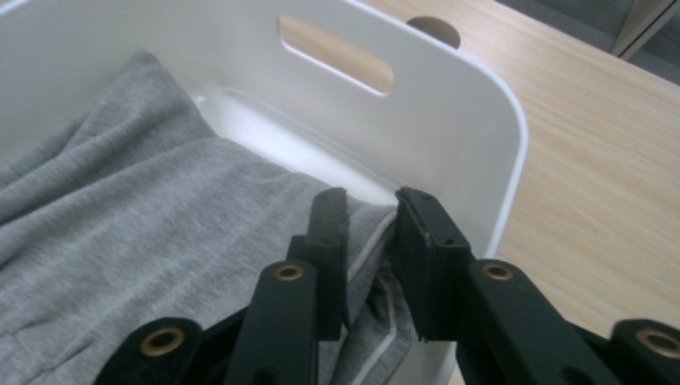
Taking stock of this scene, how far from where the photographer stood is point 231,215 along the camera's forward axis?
0.167 metres

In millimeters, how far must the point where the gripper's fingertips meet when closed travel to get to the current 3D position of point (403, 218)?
16

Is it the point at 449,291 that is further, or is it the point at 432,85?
the point at 432,85

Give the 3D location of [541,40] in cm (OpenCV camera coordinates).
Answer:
(17.8, -13.4, 30.6)

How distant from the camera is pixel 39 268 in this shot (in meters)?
0.127

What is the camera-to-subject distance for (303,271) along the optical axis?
0.234ft

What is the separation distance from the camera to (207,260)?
0.148 metres

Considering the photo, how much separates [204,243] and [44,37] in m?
0.112

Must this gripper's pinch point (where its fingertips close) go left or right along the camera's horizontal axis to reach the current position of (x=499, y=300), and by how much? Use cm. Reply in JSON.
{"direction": "right", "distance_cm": 2.0}

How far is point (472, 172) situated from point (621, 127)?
0.611 feet

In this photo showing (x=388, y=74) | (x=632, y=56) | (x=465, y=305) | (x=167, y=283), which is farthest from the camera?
(x=632, y=56)

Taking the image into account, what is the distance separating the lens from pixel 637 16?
133.6 centimetres

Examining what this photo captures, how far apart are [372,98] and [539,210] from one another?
0.438 feet

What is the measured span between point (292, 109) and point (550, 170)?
0.184 meters

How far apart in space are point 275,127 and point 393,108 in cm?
9.0

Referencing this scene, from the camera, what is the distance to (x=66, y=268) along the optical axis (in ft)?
0.426

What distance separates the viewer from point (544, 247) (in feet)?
0.703

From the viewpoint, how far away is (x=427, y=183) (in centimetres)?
21.2

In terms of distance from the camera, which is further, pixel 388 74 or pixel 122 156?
pixel 388 74

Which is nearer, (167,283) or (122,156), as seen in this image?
(167,283)

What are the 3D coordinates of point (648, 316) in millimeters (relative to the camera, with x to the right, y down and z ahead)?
(179, 72, 200)

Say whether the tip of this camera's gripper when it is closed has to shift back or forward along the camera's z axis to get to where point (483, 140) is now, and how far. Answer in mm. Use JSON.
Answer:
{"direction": "forward", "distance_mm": 43}

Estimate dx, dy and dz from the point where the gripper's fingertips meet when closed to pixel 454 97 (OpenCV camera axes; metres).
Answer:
(0.044, -0.050, 0.046)

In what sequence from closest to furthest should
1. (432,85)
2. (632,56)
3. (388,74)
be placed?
1. (432,85)
2. (388,74)
3. (632,56)

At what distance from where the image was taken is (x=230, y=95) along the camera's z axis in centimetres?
24.8

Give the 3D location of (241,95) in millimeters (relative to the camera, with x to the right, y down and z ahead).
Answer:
(-70, -69, 248)

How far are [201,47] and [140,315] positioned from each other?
167mm
